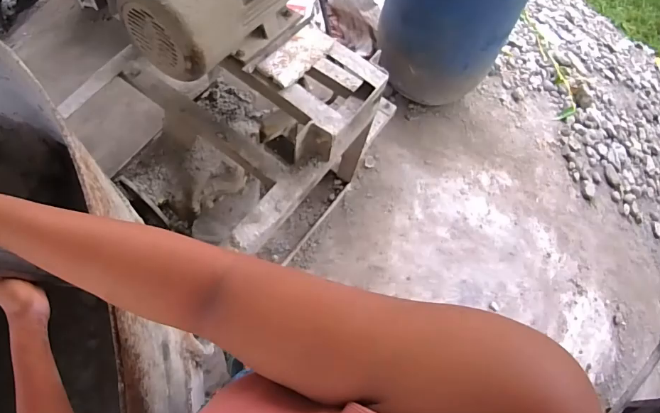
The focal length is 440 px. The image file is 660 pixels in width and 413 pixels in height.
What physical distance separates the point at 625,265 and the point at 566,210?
420 millimetres

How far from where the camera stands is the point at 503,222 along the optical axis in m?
1.643

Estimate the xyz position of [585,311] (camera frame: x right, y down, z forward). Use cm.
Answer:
(107.7, 41.4, 154.6)

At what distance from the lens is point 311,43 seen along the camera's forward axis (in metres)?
0.984

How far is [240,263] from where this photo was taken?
0.322 m

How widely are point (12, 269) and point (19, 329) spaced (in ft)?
0.214

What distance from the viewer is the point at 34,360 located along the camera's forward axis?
353mm

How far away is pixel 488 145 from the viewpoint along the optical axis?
69.86 inches

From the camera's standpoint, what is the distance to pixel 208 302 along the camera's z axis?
323 mm

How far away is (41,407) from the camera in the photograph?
1.101 feet

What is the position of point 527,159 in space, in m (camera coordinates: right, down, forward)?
(0.877, -0.198, 1.769)

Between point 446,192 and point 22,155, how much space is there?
1.421m

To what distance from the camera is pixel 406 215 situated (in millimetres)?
1591

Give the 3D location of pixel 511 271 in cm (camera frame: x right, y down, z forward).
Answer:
(70.3, 23.8, 155.6)

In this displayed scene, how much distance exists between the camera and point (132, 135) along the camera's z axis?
156.4cm
